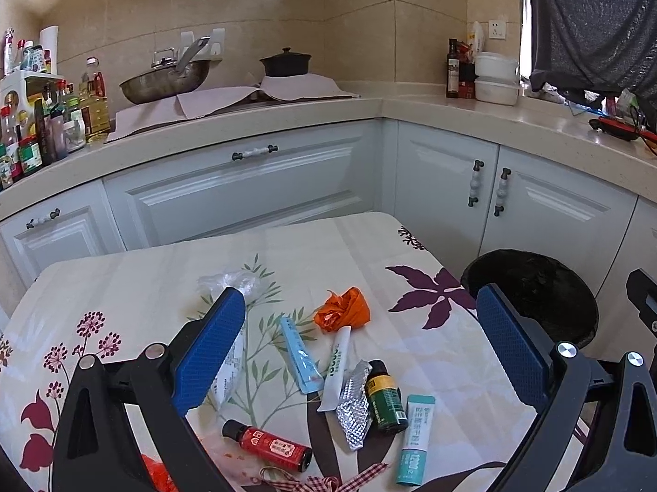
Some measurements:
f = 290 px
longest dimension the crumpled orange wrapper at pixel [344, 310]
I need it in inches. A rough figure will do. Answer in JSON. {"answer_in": 2}
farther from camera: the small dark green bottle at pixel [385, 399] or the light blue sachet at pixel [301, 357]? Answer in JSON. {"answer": "light blue sachet"}
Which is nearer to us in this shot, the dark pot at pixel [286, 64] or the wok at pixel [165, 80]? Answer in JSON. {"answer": "wok"}
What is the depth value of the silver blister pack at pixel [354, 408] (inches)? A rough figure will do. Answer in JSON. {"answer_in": 7}
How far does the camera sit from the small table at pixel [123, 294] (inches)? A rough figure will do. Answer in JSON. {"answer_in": 12}
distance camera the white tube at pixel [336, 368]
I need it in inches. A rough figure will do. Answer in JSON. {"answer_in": 9}
